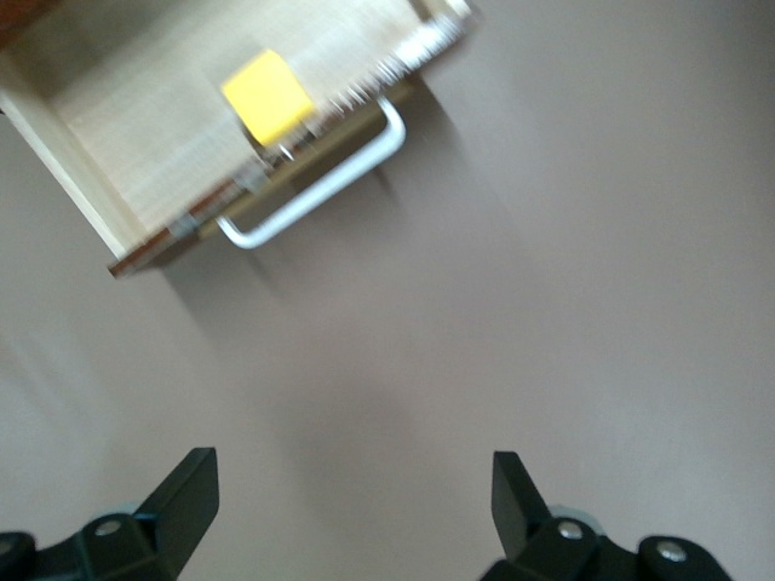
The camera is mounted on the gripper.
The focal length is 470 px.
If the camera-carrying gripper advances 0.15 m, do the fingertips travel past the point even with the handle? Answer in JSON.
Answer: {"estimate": false}
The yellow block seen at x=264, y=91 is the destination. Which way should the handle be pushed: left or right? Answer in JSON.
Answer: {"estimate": "left"}
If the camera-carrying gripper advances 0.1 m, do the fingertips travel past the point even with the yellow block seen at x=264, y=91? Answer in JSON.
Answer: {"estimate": false}
